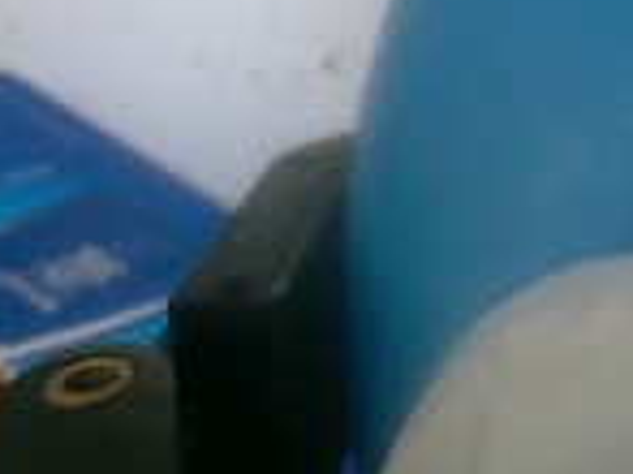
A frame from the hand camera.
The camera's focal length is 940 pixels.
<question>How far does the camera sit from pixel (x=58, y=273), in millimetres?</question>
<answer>About 325 mm.</answer>
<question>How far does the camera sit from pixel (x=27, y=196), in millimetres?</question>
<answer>About 361 mm.</answer>
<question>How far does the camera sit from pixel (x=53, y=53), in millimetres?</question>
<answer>About 440 mm.</answer>
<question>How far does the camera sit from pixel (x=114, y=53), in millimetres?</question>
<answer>About 429 mm.</answer>
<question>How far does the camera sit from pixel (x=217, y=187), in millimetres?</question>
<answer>About 424 mm.</answer>
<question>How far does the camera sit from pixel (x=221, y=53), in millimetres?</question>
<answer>About 409 mm.</answer>
